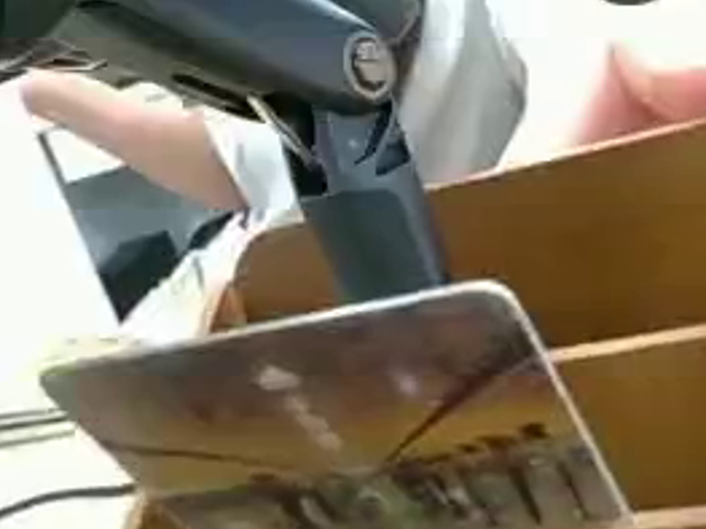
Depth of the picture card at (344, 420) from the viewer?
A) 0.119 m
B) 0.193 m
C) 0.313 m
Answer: A
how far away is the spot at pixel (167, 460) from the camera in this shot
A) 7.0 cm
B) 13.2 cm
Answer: B
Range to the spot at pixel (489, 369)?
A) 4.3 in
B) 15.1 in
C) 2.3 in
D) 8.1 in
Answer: A
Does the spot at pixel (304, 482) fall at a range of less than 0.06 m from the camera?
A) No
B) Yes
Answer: A
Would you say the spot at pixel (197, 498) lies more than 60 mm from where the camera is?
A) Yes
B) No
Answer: A
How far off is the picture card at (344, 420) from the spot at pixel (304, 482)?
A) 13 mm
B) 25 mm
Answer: A
